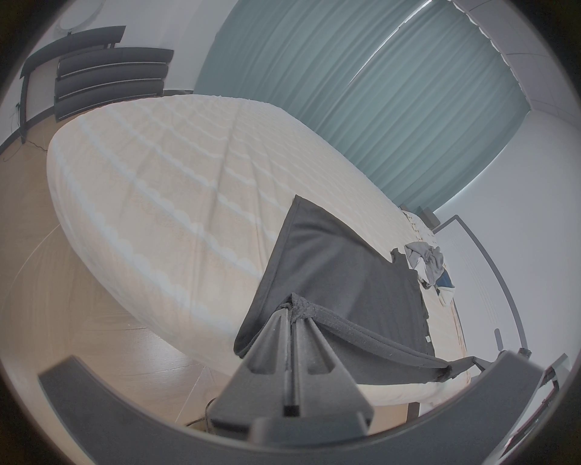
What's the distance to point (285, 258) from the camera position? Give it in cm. 22.9 cm or so.
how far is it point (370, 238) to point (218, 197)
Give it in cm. It comes to 44.8 cm.
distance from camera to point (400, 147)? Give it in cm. I'd estimate 124.8 cm.
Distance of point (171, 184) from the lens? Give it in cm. Depth: 19.3 cm.
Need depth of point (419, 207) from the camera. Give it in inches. Looks like 61.3 in.
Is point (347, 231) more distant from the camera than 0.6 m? No
